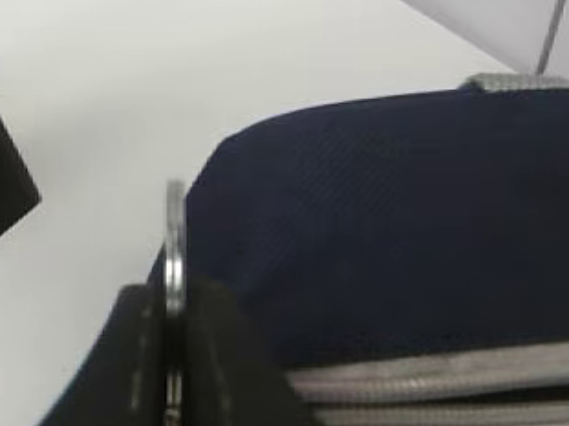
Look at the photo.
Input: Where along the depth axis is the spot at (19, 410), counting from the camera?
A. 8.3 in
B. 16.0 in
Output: B
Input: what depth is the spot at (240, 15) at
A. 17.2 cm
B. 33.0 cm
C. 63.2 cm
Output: C
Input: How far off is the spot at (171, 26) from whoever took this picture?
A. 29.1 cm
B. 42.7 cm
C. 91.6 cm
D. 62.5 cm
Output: D
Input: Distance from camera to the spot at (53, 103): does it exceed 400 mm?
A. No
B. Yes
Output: B
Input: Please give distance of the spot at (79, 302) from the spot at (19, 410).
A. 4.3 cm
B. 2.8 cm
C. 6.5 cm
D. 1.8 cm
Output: C
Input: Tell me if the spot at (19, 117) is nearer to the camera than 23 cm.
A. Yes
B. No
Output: B
